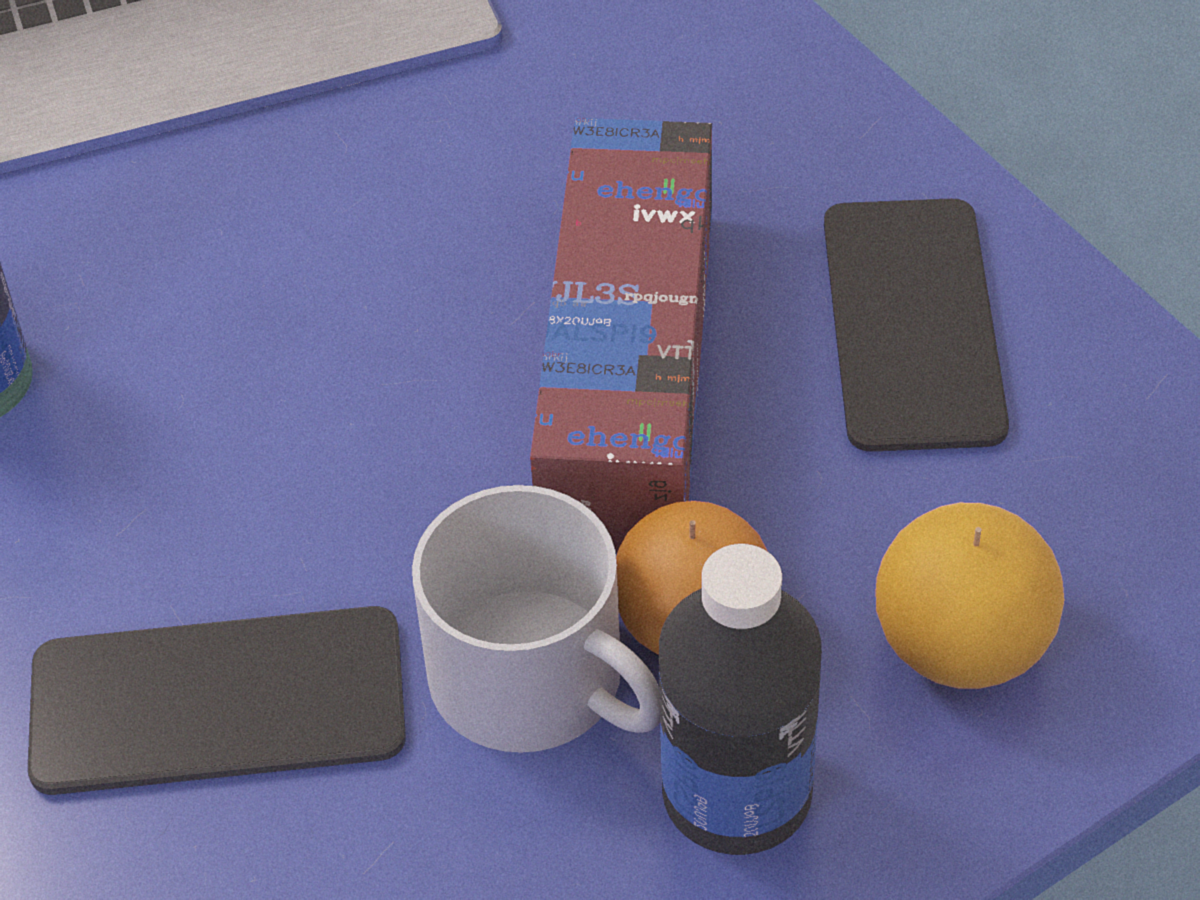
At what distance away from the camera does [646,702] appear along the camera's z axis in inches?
41.64

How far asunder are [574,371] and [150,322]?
242mm

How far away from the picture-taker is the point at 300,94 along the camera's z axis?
1.359m

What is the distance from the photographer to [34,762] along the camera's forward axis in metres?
1.100

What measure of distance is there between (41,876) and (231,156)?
423mm

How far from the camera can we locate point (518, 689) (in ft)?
3.504

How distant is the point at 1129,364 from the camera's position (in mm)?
1231

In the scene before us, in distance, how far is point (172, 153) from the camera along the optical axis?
1.340 meters

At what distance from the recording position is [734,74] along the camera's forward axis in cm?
136.4

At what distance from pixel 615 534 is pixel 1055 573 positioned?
0.199 meters

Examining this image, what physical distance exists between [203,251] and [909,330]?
35.5 cm

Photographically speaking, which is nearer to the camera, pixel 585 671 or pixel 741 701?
pixel 741 701

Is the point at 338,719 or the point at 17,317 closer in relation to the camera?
the point at 338,719

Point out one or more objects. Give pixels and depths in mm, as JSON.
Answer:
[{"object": "bottle", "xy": [739, 706], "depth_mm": 987}, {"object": "mug", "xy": [522, 595], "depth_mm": 1152}]

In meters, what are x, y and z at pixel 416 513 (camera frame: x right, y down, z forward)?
(-0.084, 0.029, 1.188)

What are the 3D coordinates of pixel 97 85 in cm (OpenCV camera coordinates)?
(-26.4, -19.2, 135.7)

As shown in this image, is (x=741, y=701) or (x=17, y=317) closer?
(x=741, y=701)

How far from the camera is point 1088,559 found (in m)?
1.160
